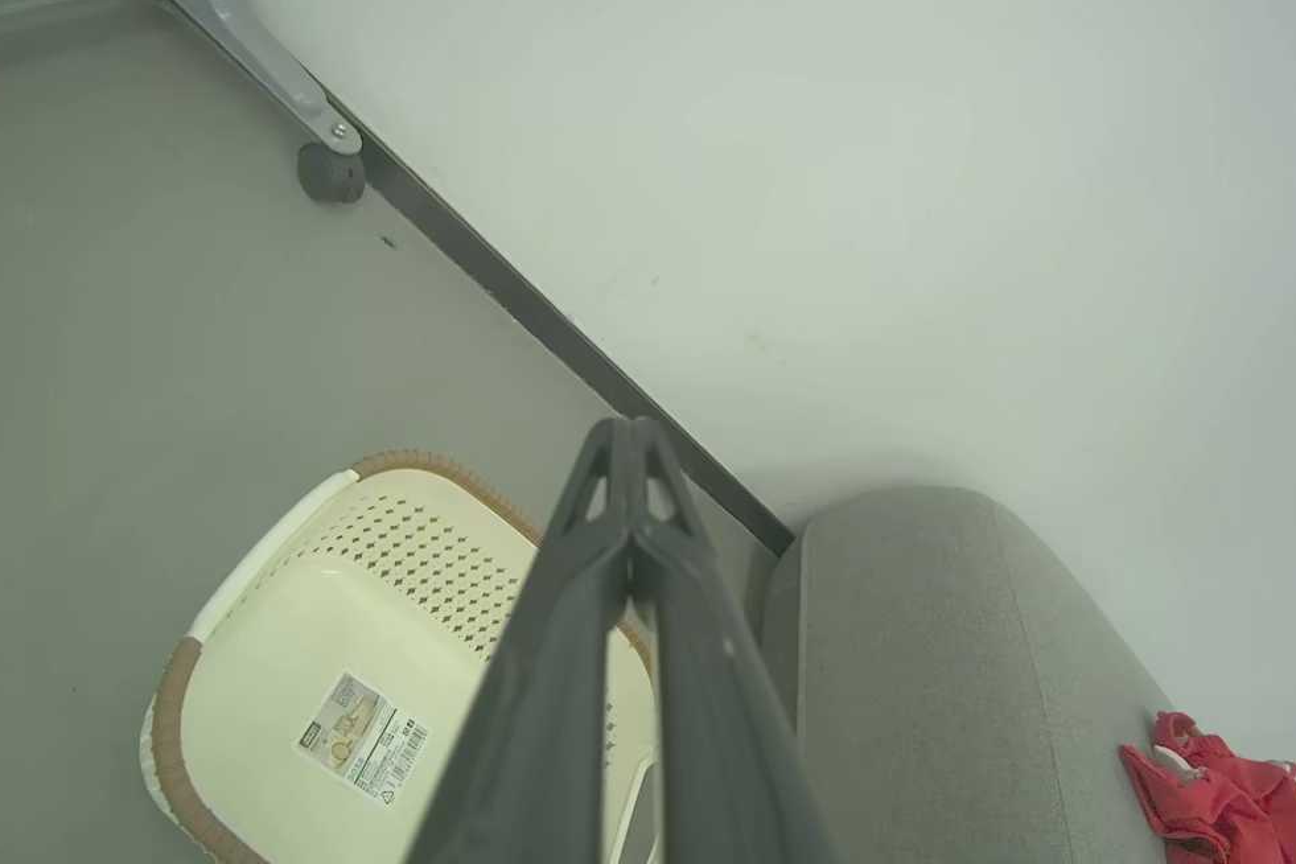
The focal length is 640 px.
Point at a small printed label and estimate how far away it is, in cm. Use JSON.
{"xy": [361, 740], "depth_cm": 46.2}
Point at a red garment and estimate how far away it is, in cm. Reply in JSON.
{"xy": [1235, 815], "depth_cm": 47.0}
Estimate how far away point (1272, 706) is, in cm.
88.8
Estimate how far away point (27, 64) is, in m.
0.499
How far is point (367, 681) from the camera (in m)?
0.484
